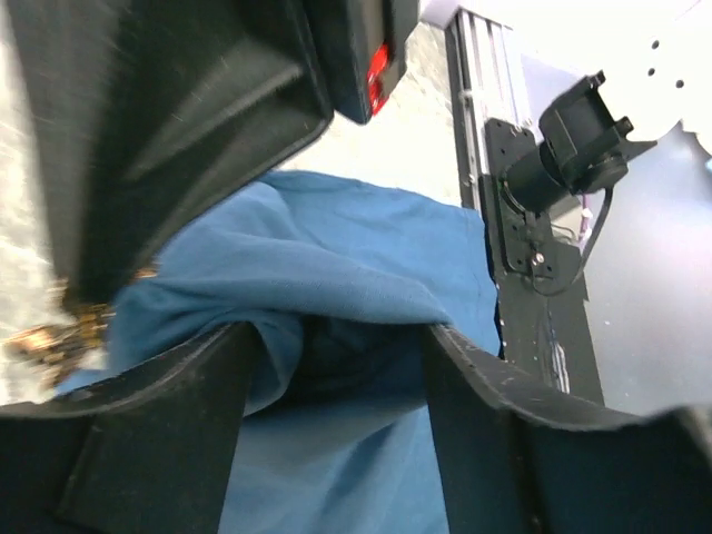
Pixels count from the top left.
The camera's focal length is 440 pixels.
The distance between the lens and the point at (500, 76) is 570 millimetres.
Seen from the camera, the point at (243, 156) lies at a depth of 115 millimetres.
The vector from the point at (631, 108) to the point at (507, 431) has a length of 367 millimetres.
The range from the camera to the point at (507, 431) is 67 millimetres.
